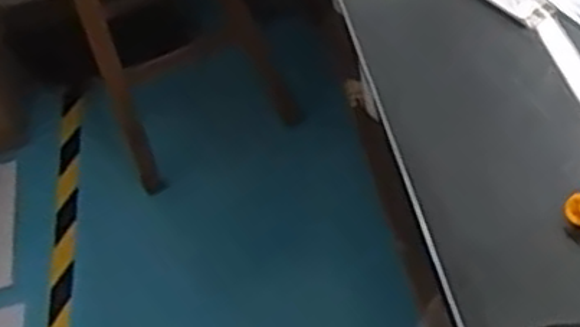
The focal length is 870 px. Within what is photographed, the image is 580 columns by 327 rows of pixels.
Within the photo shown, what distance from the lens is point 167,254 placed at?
2080 mm

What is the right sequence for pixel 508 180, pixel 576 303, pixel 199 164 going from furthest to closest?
pixel 199 164
pixel 508 180
pixel 576 303

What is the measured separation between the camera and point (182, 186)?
202.0 cm

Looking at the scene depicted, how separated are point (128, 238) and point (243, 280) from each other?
277 millimetres

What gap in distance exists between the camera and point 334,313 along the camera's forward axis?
6.743ft

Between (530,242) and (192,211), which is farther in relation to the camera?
(192,211)

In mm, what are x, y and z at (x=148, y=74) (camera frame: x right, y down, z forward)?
(-284, -183, 1825)

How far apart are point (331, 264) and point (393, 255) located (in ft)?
0.478

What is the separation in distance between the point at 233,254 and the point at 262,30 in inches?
22.31

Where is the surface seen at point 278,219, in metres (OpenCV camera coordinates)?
(-0.024, 0.126, 2.012)

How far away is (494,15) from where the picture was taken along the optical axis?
0.712 metres

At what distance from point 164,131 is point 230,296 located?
43.7 cm

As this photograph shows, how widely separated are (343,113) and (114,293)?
2.293ft

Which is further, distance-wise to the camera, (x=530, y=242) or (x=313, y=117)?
(x=313, y=117)

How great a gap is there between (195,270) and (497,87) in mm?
1522

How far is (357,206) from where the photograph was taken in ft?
6.474

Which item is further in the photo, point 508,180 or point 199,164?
point 199,164

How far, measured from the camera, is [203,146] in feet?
6.347

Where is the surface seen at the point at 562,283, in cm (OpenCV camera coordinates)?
(17.2, 7.6, 54.4)

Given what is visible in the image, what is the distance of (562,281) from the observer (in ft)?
1.789

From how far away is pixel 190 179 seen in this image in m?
1.996

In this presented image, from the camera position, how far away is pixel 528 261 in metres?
0.556

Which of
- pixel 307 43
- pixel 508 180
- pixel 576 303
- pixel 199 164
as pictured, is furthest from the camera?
pixel 199 164
